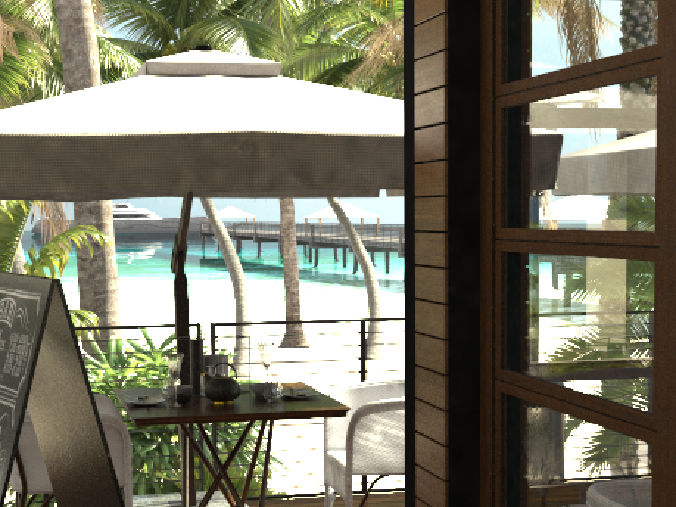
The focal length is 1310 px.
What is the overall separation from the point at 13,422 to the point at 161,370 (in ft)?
24.9

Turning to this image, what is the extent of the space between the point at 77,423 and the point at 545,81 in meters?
1.80

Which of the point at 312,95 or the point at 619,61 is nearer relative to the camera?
the point at 619,61

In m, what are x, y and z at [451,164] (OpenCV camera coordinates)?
(0.37, -0.29, 4.28)

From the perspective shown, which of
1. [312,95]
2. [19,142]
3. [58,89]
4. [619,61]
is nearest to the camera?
[619,61]

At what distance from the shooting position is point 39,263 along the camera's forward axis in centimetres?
1156

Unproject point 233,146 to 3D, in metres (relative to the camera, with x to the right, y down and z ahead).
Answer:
(-0.38, -0.38, 4.72)

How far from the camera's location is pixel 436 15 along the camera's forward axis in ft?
14.3

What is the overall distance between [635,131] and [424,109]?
123 cm

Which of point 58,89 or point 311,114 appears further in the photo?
point 58,89

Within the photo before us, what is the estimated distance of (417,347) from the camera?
457 centimetres

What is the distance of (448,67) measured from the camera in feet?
14.0

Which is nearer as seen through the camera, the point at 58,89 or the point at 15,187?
the point at 15,187

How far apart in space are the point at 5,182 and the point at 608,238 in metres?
2.17

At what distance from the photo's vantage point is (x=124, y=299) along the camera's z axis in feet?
202

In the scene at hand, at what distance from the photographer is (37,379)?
4389 millimetres

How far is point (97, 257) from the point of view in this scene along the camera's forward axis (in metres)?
12.8

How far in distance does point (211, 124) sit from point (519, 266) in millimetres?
1351

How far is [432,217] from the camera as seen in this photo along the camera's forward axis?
440 cm

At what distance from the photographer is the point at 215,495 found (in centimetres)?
687

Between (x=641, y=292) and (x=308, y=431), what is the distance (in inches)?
741

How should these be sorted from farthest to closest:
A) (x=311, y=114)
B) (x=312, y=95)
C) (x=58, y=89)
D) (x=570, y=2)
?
(x=58, y=89)
(x=312, y=95)
(x=311, y=114)
(x=570, y=2)

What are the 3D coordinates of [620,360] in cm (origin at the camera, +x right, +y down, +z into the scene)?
(73, 28, 341)
